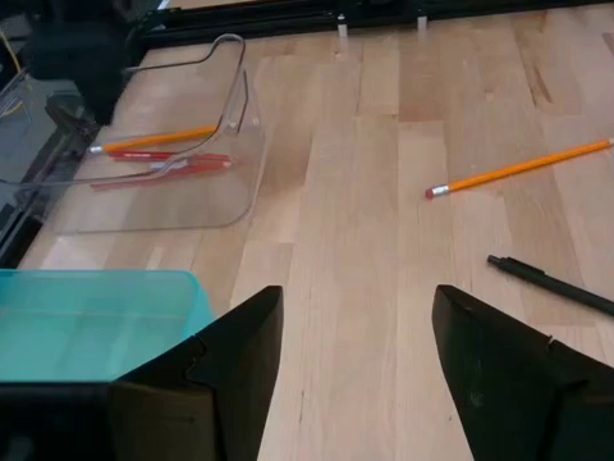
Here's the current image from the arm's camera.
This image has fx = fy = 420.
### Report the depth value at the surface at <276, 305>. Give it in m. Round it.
0.09 meters

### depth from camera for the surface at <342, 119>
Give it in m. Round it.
0.48 meters

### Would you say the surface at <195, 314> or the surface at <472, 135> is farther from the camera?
the surface at <472, 135>

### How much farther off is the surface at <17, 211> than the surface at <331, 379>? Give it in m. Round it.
0.14 meters

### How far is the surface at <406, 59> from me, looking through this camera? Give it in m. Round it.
0.52 meters

